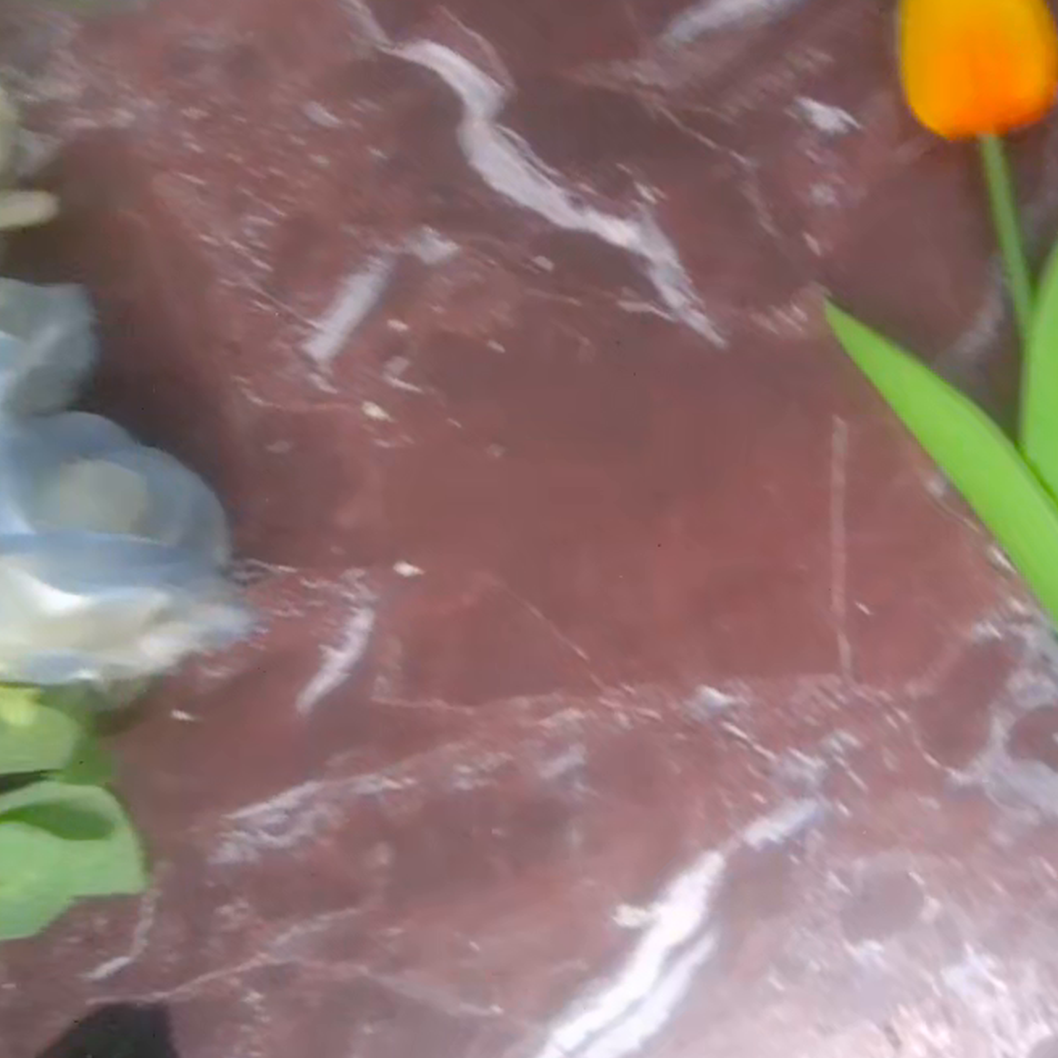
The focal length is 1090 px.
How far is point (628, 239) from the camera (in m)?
0.28
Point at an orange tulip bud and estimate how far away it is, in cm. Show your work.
Pixel: (979, 39)
Edge pixels: (899, 42), (1052, 20)
Apparent size = √((1052 − 899)² + (42 − 20)²) = 155 px
Physical size ≈ 3.4 cm
Distance from the camera = focal length × physical size ÷ apparent size = 1090 × 3.4 ÷ 155 = 23.9 cm
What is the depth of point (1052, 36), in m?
0.24
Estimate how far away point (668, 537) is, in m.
0.28
